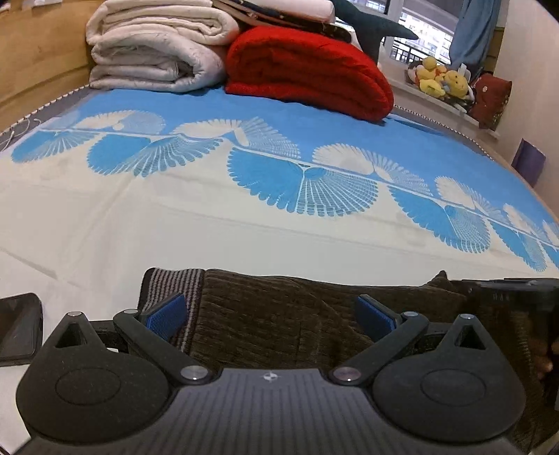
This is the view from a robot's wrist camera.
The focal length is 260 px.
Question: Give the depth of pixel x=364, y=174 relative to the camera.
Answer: About 19.7 inches from the camera.

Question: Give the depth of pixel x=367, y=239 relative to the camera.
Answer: About 13.7 inches from the camera.

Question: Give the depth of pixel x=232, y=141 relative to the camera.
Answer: About 19.6 inches from the camera.

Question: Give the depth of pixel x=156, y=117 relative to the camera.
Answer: About 22.3 inches from the camera.

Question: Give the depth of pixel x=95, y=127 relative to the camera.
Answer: About 19.5 inches from the camera.

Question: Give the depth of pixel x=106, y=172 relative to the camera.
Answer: About 14.3 inches from the camera.

